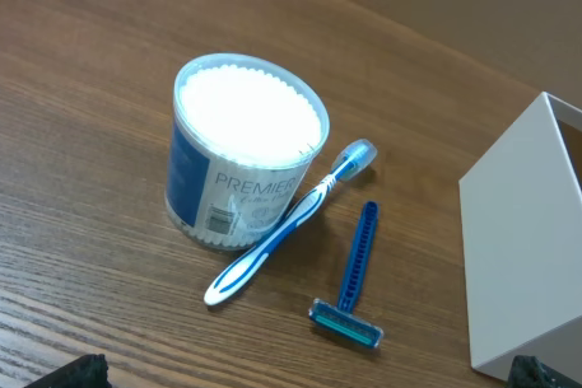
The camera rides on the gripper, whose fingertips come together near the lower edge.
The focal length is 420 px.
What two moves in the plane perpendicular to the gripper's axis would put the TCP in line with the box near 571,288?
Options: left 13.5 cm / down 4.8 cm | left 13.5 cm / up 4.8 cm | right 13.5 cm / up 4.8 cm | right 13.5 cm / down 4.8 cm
right 13.5 cm / down 4.8 cm
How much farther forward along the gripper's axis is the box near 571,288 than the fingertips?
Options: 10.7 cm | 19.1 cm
10.7 cm
